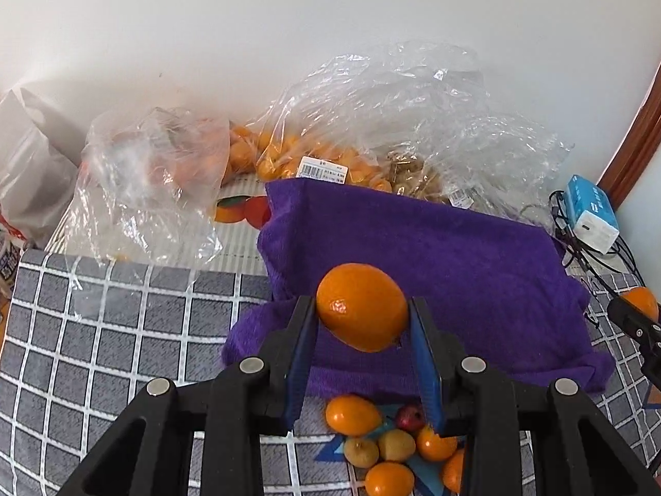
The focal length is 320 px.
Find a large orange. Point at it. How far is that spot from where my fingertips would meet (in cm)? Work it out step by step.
Where the fingertips would meet: at (361, 306), depth: about 13.1 cm
Large orange: at (361, 304), depth: about 10.9 cm
Forward = object depth - fingertip depth = 10.9 - 13.1 = -2.2 cm
Right of the fingertips: about 0.0 cm
Down from the fingertips: about -0.6 cm
Straight-line distance = sqrt(forward^2 + right^2 + down^2) = sqrt((-2.2)^2 + 0.0^2 + (-0.6)^2) = 2.3 cm
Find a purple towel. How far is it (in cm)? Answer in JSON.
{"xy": [493, 281], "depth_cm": 33.5}
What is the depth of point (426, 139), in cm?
40.8
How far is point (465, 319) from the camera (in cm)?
29.2
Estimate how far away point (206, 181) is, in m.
0.281
